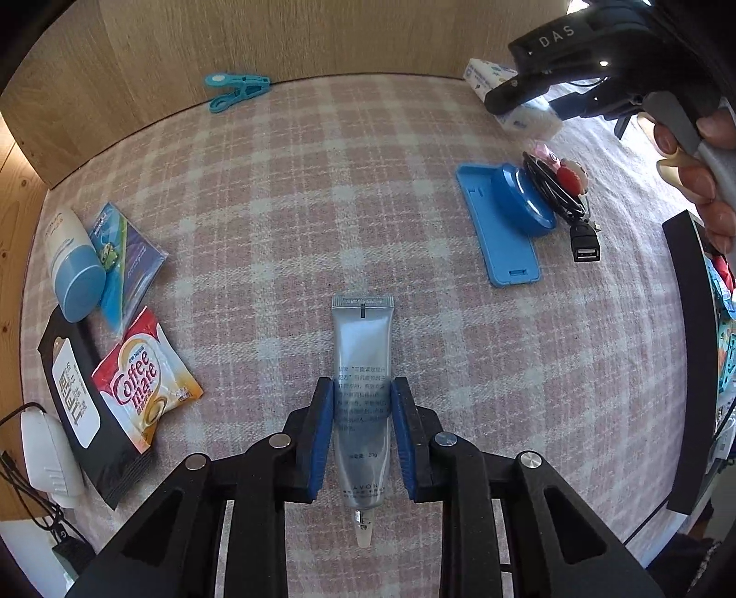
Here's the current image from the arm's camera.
Depth of the spot at <494, 279> from the viewer?
(A) 128mm
(B) 378mm
(C) 220mm
-> A
What distance separates the spot at <470, 252> from the camera?
(A) 134mm
(B) 66mm
-> A
Give the depth of the spot at <198, 238> relative to the camera.
(A) 724mm
(B) 406mm
(C) 128mm
(D) 228mm
-> C
So how much further back is the spot at <433, 105> than the spot at <548, 327>, then?
(A) 13mm
(B) 24mm
(C) 47mm
(D) 90mm
-> B
